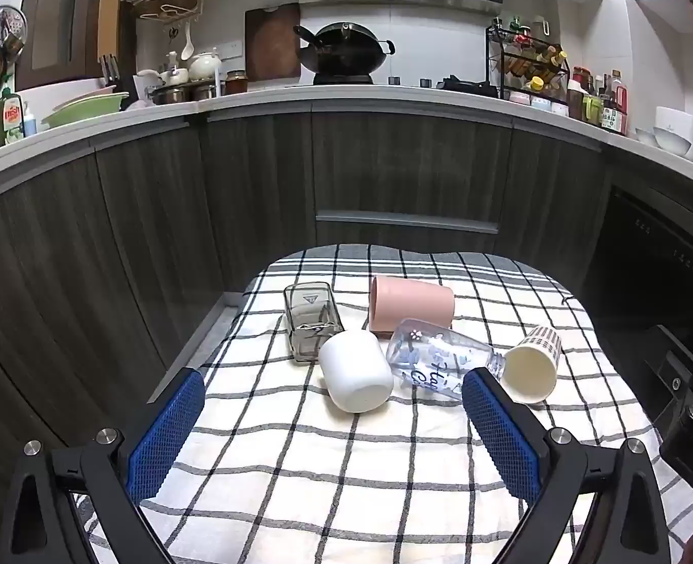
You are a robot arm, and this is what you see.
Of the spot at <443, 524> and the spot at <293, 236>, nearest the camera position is the spot at <443, 524>.
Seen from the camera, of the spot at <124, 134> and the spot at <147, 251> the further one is the spot at <147, 251>.
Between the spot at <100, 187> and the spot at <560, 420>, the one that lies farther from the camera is the spot at <100, 187>.
